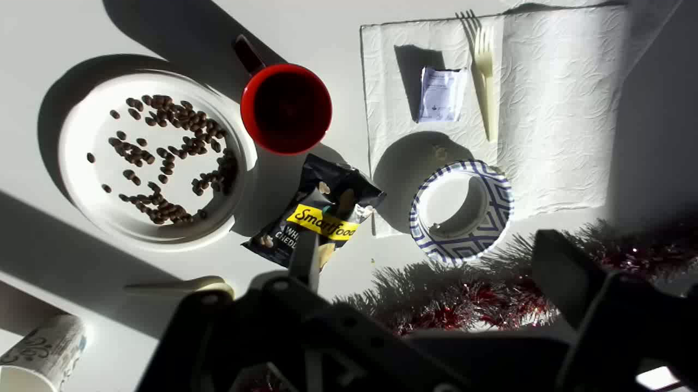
(1) depth check: pixel column 140, row 55 vs pixel column 657, row 142, which is farther
Answer in JSON.
Solution: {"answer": "pixel column 657, row 142"}
(2) What's the camera depth reading for pixel column 53, row 108 (cm)? Answer in JSON.
Solution: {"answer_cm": 45.4}
(3) Depth reading at pixel column 111, row 147 (cm)? Answer in JSON.
Solution: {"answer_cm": 47.1}
